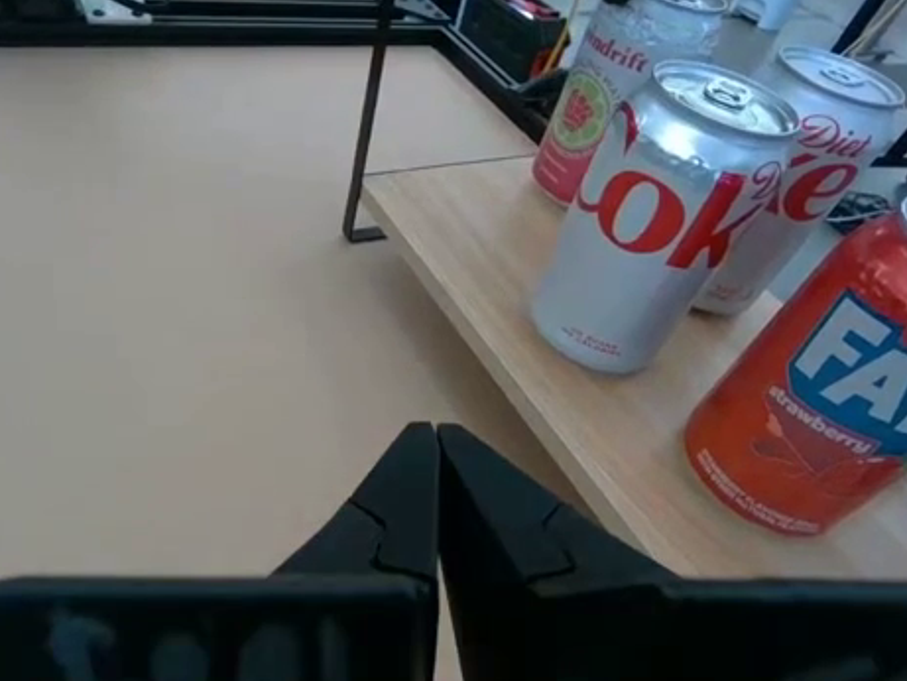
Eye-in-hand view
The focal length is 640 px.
If the wrist camera were aimed at the white can near (846, 101), which way should it pan to aim at the silver-topped can near (679, 182), right or left?
=> left
Sweeping the silver-topped can near (679, 182) farther from the white can near (846, 101): fingers go on which side of the silver-topped can near (679, 182), right or left, in the camera view?
=> right
Which side should I shove the orange-red Fanta strawberry can near (854, 394) from, right or left, so it slides out of the frame across the more distant side edge?
=> right
